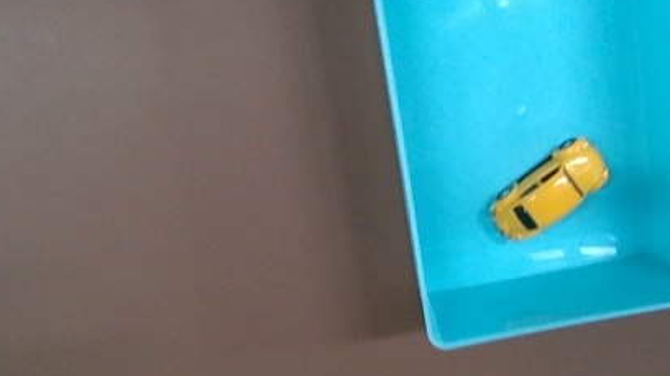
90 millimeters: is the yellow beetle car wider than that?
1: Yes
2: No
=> 2
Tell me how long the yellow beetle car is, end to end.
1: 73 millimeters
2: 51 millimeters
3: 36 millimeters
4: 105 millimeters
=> 4
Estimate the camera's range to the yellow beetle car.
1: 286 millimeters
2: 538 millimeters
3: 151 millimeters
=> 2
